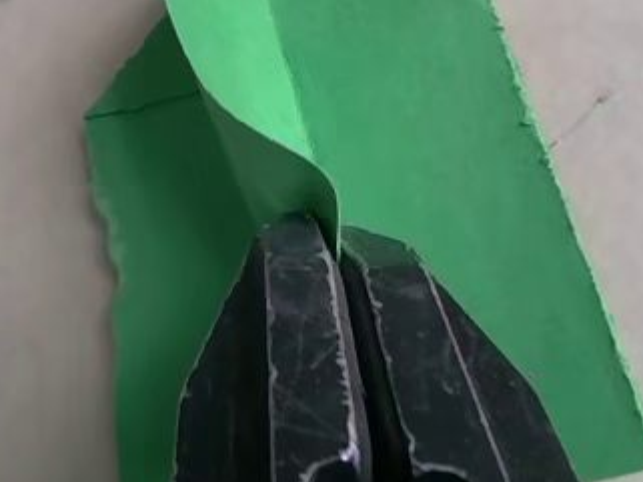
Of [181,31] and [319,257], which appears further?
[181,31]

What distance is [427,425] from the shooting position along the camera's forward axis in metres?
0.065

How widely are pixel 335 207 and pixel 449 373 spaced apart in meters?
0.037

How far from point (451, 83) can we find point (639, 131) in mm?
28

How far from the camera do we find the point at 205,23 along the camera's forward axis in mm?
121

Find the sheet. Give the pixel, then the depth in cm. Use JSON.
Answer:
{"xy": [405, 93], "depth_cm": 12.4}

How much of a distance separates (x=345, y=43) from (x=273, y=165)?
3.3 cm

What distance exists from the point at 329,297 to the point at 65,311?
0.245 ft

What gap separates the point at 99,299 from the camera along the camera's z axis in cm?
13.4

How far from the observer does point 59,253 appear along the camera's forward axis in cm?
13.9

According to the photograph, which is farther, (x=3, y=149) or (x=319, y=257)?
(x=3, y=149)

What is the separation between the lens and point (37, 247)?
0.141 metres

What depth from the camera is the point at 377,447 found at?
6.6cm

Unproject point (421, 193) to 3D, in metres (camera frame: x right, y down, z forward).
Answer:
(0.015, -0.007, 0.119)

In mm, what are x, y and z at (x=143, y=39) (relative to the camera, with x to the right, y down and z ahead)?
(-34, -39, 146)

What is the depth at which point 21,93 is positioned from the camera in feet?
0.498

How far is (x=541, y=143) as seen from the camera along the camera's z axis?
0.116m

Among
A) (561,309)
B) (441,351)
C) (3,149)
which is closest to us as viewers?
(441,351)
